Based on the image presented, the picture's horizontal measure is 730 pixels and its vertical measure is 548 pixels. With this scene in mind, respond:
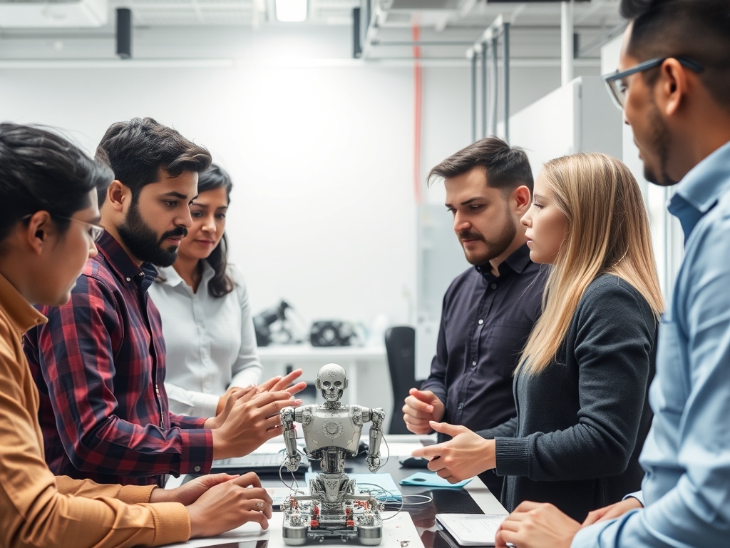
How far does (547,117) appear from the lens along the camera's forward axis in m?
3.46

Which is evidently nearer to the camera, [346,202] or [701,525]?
[701,525]

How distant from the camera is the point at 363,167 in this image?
19.8ft

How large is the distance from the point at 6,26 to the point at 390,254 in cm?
330

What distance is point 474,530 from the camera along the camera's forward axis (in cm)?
145

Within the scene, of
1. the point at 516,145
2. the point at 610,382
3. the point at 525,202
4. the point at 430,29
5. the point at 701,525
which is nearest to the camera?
the point at 701,525

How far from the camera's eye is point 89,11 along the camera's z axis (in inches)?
176

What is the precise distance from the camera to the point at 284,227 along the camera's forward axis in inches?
237

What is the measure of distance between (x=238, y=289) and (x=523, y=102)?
4009 millimetres

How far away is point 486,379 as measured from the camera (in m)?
2.13

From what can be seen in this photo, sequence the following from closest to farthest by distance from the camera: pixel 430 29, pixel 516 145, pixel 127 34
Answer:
pixel 516 145, pixel 127 34, pixel 430 29

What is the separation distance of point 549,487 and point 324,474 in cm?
55

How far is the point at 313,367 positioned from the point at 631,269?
157 inches

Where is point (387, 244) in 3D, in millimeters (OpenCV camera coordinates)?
(185, -247, 6074)

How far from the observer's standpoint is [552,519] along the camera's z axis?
117cm

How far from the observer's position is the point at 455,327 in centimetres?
233

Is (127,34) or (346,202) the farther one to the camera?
(346,202)

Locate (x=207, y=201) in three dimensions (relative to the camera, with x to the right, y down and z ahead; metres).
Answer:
(-0.55, -0.26, 2.53)

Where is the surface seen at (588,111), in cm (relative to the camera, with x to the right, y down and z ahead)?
(93, -68, 309)

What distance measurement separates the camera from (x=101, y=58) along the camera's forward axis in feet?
18.5

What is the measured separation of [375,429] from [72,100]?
207 inches

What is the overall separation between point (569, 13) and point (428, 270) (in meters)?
1.97

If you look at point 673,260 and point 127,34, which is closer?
point 673,260
